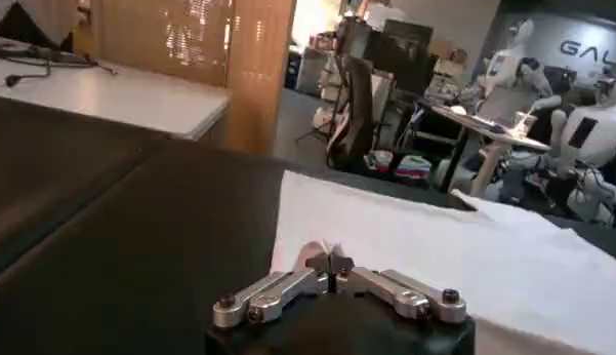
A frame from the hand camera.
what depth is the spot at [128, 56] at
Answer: 130.2 cm.
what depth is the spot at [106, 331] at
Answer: 25.6 cm.
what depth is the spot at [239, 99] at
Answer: 127.7 cm.
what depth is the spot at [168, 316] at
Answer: 28.0 cm.
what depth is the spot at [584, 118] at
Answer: 184.4 cm.
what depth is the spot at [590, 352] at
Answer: 33.6 cm.
